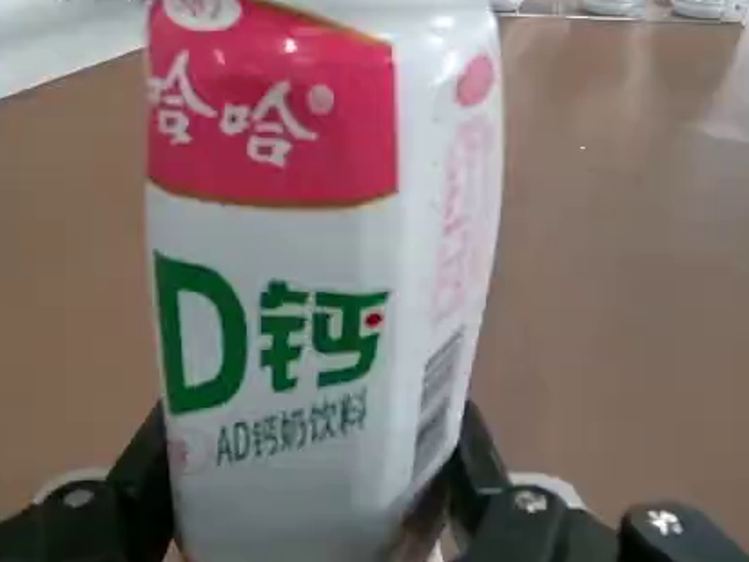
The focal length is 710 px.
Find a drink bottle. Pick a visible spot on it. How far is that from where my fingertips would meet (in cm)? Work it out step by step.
Where the fingertips would meet: at (321, 428), depth ≈ 15.6 cm
Drink bottle: at (321, 211), depth ≈ 8.5 cm
Ahead = object depth - fingertip depth = 8.5 - 15.6 = -7.1 cm
Right of the fingertips ≈ 0.4 cm
Down from the fingertips ≈ -4.9 cm
Total distance = sqrt(ahead^2 + right^2 + down^2) = sqrt((-7.1)^2 + 0.4^2 + (-4.9)^2) = 8.6 cm
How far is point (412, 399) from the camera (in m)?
0.104
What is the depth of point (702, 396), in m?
0.257
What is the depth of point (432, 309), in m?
0.099
